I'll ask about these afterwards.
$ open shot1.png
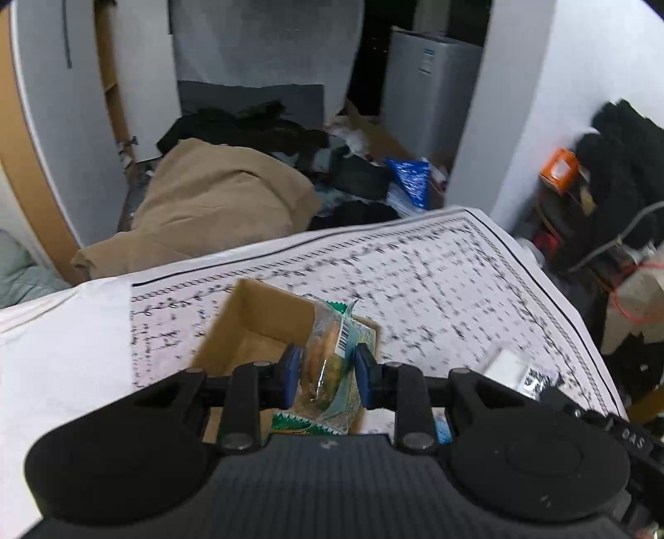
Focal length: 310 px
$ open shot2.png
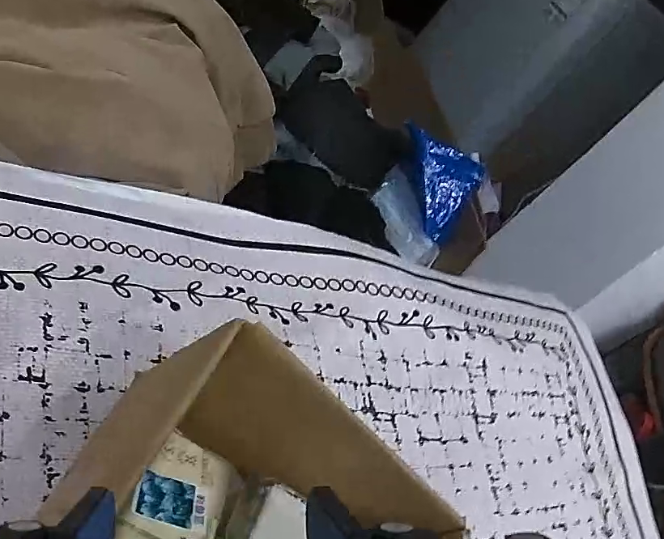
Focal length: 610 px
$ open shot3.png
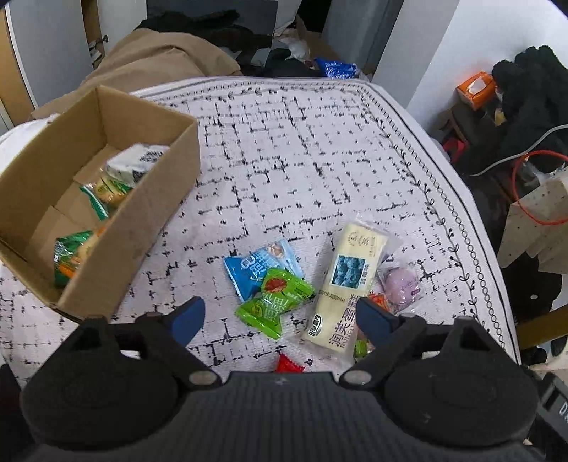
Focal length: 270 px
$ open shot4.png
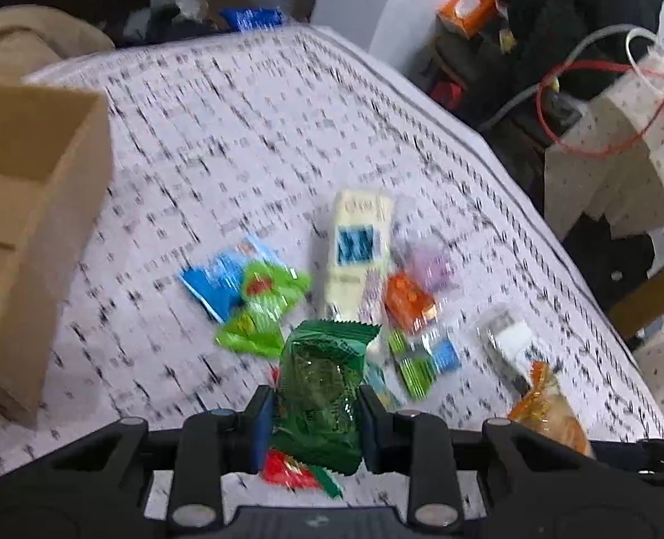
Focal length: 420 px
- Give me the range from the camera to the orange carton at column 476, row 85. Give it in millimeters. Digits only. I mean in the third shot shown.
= 580
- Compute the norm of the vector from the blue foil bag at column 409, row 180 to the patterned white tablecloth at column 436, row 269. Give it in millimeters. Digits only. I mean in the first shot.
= 755
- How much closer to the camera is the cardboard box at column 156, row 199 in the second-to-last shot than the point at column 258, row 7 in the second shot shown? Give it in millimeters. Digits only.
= 1069
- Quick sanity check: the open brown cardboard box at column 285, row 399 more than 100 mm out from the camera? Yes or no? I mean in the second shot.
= yes
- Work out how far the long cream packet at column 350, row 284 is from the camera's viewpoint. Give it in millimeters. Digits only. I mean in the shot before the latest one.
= 214
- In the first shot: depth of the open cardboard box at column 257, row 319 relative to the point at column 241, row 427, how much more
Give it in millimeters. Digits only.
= 275
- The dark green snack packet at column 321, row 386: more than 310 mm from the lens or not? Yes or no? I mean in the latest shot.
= no
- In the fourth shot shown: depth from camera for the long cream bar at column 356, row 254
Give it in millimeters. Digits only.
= 267
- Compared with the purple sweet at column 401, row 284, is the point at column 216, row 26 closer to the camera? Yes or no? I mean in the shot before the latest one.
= no
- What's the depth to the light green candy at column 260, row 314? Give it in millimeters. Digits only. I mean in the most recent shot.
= 240
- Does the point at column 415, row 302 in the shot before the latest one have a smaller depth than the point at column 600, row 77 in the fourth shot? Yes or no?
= yes
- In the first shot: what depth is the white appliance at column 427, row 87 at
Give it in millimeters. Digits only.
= 1081
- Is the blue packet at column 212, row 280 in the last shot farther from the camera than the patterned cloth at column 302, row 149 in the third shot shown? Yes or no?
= no
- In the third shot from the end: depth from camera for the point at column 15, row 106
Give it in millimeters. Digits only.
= 418
